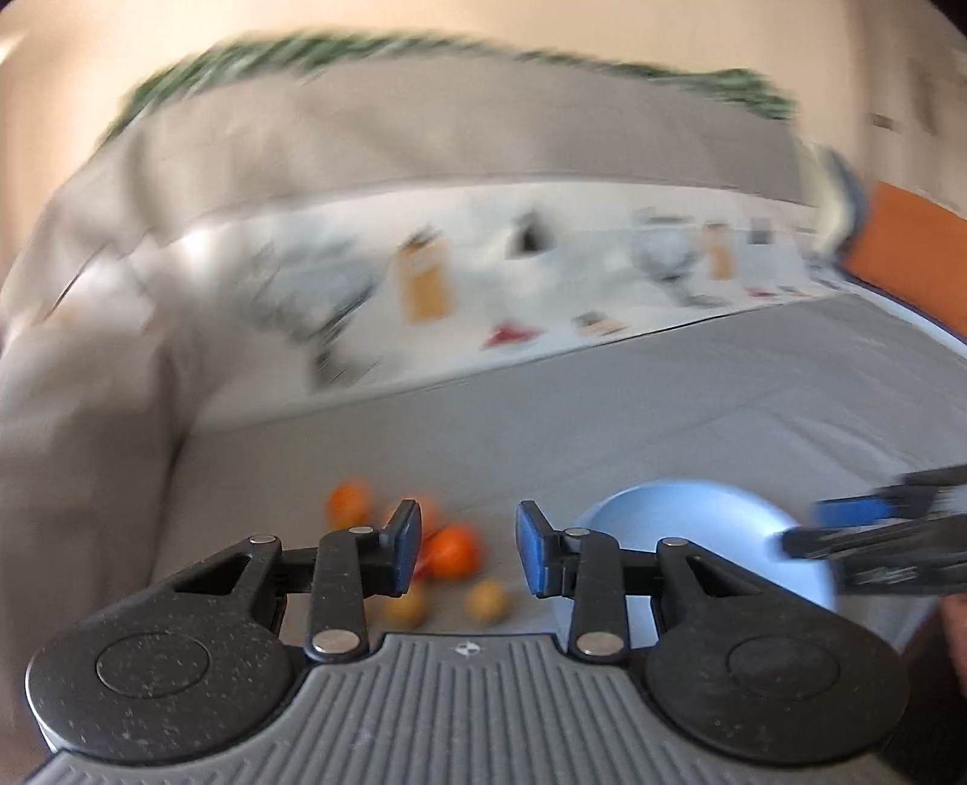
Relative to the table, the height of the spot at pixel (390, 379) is 0.0 cm.
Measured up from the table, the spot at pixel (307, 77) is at 39.5 cm.
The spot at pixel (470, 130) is 28.6 cm above the table.
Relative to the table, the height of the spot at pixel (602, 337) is 0.0 cm.
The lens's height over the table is 27.3 cm.
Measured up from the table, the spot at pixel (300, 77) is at 39.7 cm.
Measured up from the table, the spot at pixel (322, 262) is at 12.8 cm.
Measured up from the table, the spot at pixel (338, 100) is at 35.0 cm.
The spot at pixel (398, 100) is 34.0 cm above the table.
